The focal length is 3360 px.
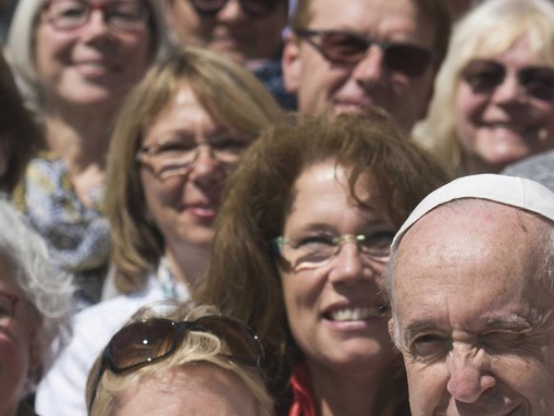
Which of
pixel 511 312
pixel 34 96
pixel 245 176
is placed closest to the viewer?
pixel 511 312

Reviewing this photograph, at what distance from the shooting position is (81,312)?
11.7 metres

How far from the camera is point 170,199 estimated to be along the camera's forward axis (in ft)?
37.7

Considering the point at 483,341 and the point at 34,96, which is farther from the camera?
the point at 34,96

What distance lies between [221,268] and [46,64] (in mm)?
3891

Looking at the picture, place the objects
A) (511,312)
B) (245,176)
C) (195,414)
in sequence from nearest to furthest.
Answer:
(511,312)
(195,414)
(245,176)

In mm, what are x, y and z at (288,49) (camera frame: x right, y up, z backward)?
(46, 607, -12886)

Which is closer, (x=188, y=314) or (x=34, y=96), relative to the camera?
(x=188, y=314)

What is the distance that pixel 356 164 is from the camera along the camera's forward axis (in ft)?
31.6

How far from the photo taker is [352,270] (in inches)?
369

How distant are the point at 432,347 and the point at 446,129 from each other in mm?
7032

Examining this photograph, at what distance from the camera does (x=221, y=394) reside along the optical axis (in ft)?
27.9

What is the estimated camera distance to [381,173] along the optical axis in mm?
9623

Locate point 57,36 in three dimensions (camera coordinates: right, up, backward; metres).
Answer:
(-0.88, 0.69, -13.51)

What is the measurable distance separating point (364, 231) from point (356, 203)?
83 millimetres

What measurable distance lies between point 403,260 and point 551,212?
0.33 meters

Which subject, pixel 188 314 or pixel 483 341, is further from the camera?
pixel 188 314

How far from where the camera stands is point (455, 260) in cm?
667

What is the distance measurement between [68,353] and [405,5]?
79.8 inches

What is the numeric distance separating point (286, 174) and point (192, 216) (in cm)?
161

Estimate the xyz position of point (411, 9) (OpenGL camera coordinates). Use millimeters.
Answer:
(494, 727, -12293)

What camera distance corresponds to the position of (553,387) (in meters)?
6.75

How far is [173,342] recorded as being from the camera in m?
8.59
